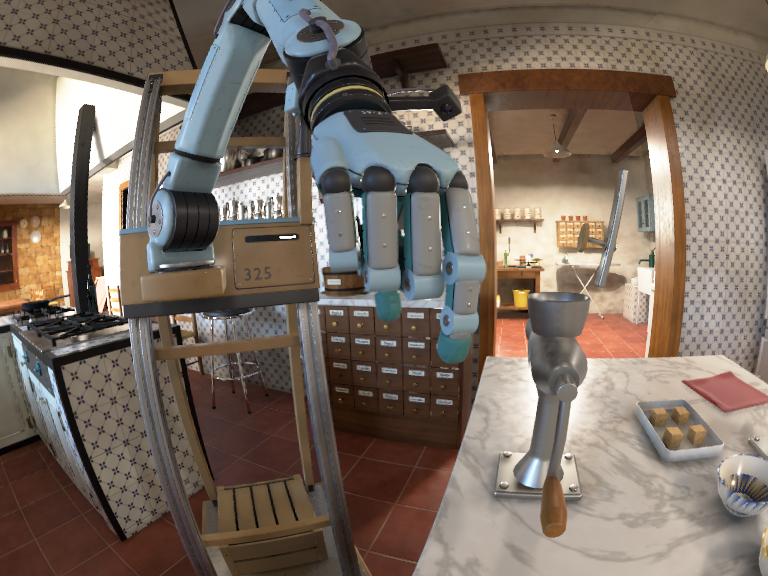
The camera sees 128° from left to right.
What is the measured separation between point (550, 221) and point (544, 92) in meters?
3.92

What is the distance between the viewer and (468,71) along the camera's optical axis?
194.1 cm

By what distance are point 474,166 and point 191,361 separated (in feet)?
10.84

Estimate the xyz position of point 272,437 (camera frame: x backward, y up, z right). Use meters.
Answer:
(-2.037, -0.980, -0.731)

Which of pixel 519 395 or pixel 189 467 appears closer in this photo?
pixel 519 395

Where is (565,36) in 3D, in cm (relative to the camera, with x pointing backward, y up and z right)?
(-165.4, 168.8, 121.8)

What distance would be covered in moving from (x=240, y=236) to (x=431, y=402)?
1491 mm

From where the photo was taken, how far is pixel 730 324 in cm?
147.8

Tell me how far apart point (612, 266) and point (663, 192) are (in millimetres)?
3881

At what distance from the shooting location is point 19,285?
4996mm

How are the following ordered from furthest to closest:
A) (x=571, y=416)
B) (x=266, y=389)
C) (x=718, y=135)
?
(x=266, y=389), (x=718, y=135), (x=571, y=416)

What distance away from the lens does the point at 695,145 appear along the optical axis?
4.746 feet

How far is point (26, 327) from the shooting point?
4.170 feet

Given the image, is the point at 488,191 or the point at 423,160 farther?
the point at 488,191

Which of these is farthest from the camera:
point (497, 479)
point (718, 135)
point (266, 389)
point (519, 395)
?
point (266, 389)

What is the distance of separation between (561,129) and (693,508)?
187.87 inches

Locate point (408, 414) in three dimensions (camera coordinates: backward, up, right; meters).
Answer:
(-1.921, -0.740, 0.143)

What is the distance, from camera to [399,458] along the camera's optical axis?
1.81 meters

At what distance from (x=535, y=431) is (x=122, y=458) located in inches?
61.18

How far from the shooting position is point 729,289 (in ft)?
4.81

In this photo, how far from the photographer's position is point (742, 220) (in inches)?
53.85

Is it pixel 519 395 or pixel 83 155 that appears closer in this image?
pixel 519 395

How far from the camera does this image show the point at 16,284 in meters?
4.90
